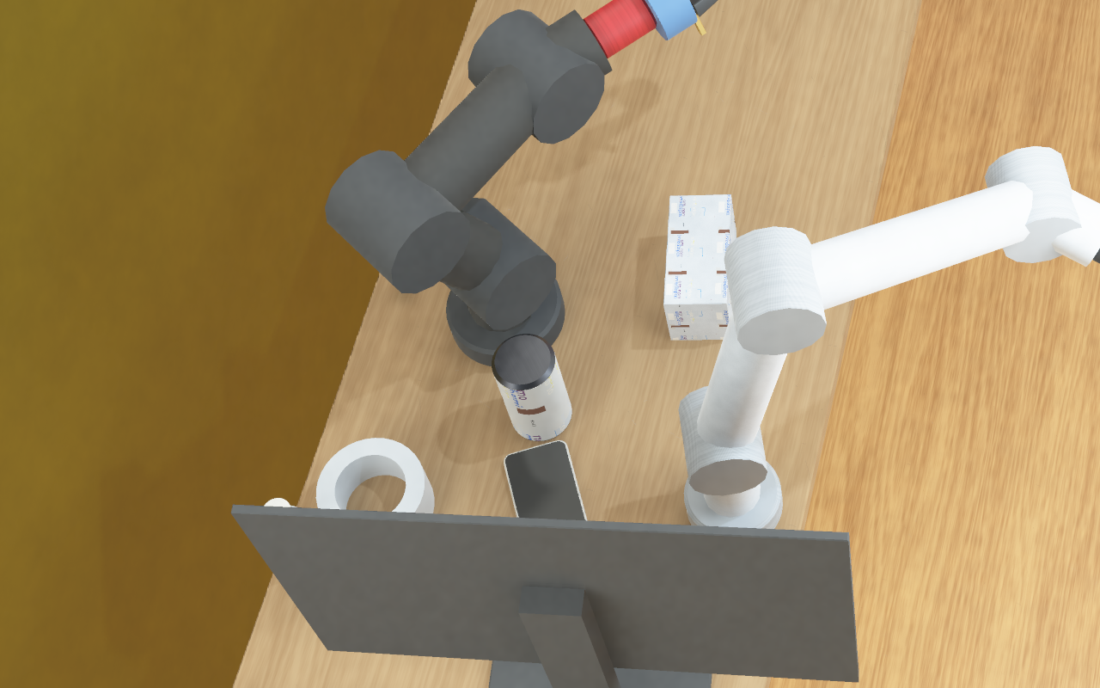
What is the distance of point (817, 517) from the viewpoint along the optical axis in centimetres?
298.5

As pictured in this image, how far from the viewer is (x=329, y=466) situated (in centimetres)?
204.8

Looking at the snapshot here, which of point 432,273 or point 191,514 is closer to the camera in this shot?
point 432,273

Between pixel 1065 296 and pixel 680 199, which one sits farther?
pixel 1065 296

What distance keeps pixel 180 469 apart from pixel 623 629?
95.6cm

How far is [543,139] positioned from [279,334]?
878 mm

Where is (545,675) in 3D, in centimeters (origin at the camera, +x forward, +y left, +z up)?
(193.3, 0.5, -32.8)

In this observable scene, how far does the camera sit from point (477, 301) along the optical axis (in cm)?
201.7

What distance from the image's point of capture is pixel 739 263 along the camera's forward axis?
5.386ft

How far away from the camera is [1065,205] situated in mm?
1797

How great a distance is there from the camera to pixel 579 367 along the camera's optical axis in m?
2.115

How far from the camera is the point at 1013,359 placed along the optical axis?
3066 millimetres

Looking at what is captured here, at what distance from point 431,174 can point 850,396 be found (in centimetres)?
134.6

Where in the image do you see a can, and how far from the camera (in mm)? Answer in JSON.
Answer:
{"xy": [532, 387], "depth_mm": 1974}

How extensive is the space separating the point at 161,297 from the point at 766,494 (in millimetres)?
853

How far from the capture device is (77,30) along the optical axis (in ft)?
6.978

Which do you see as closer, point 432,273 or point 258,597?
point 432,273

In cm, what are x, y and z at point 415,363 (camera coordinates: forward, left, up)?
(215.1, 14.8, -2.1)
